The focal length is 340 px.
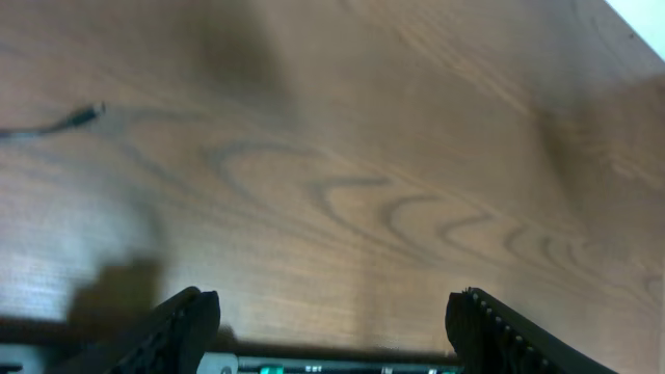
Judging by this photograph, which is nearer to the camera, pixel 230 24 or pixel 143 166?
pixel 143 166

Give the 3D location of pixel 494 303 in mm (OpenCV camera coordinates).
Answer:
(38, 28, 81)

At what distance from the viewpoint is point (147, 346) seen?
6.7 centimetres

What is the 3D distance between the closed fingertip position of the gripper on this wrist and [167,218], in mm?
249

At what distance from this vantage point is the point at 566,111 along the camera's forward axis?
0.606 metres

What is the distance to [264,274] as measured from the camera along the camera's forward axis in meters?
0.335

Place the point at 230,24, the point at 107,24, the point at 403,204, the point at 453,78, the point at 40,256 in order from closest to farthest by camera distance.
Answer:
the point at 40,256 → the point at 107,24 → the point at 230,24 → the point at 403,204 → the point at 453,78

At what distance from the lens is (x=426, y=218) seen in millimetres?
436

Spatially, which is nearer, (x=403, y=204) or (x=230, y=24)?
(x=230, y=24)

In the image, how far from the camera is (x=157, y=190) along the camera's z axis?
29.4cm

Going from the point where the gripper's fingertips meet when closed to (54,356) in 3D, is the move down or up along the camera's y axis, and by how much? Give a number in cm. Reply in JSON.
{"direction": "down", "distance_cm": 8.4}

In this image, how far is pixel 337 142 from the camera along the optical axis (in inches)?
14.95

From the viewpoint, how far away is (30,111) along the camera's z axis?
25.5 cm

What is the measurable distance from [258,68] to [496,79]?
1.222 ft

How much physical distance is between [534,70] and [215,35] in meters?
0.516

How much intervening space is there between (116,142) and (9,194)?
0.079 metres

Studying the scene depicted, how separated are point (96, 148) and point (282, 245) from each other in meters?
0.183

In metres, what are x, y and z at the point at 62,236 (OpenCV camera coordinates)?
(-0.213, 0.038, 0.261)

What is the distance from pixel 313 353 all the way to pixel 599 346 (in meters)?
0.587

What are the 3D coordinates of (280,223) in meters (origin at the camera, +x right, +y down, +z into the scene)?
(-0.056, 0.037, 0.345)

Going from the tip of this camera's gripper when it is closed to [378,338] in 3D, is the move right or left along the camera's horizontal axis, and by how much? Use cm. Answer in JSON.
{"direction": "right", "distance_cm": 5.2}

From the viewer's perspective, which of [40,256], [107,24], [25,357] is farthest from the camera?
[107,24]

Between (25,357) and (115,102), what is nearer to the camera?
(25,357)

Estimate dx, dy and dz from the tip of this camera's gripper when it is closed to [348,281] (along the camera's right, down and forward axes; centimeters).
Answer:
(1.6, 7.1, 28.4)

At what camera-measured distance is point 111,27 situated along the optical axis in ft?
0.927

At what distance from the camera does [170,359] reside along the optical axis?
8.1cm

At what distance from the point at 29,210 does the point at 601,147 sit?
2.830 ft
